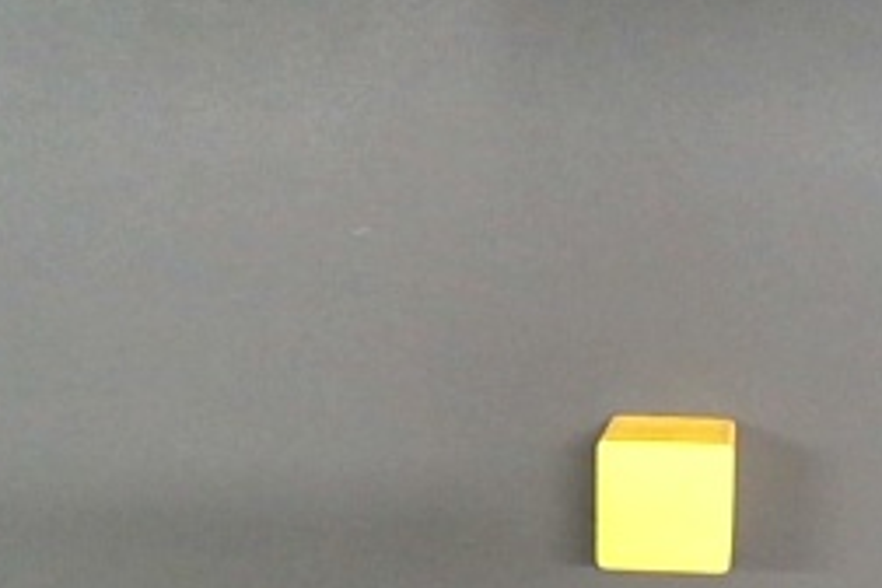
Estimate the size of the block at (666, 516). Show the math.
Actual size ~ 5.9 cm
Edges: (666, 418), (666, 572)
Size in pixels = 572 - 418 = 154 px
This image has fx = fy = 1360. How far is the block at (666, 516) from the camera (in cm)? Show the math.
Depth = focal length * actual size / size in pixels = 1360 * 5.9 / 154 = 52.1 cm
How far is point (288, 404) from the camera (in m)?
0.563
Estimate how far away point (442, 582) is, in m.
0.576
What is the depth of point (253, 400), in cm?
56.4
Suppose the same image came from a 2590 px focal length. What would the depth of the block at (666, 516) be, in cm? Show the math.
Depth = focal length * actual size / size in pixels = 2590 * 5.9 / 154 = 99.2 cm
